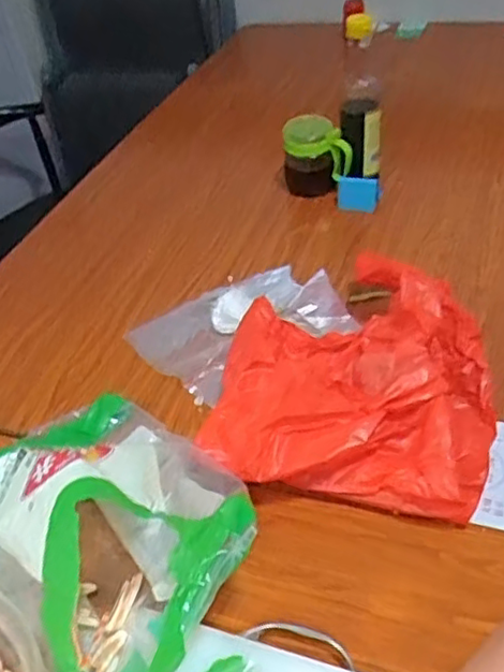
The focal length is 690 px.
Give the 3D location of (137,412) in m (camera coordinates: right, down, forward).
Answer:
(-0.127, 0.086, 0.769)

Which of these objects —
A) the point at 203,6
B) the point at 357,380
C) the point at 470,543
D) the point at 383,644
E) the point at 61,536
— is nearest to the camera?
the point at 61,536

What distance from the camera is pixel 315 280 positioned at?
845 millimetres

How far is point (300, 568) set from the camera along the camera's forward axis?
617mm

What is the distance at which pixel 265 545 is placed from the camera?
2.096 ft

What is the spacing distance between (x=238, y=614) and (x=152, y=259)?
28.05 inches

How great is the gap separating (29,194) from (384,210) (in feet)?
4.215

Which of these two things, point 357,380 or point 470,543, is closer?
point 470,543

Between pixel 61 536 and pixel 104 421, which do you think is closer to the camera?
pixel 61 536

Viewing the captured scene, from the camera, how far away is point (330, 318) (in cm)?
86.0

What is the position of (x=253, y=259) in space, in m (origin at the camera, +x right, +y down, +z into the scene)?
(0.003, -0.127, 1.151)

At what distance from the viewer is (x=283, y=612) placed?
1.923 ft

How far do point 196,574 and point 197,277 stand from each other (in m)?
0.722

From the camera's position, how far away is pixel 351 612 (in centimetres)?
58.1

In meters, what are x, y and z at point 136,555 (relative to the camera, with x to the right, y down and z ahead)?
(-0.108, 0.206, 0.641)

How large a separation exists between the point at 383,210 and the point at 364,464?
59.5 cm

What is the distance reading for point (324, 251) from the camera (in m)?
1.069

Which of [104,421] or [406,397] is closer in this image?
[406,397]

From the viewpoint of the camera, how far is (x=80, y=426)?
767 millimetres

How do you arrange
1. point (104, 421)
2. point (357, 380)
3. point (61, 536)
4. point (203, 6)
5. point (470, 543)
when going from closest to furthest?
point (61, 536)
point (470, 543)
point (357, 380)
point (104, 421)
point (203, 6)

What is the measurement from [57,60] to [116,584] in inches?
68.91

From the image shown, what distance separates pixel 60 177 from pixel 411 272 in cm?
154.7

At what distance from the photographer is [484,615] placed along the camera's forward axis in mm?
569
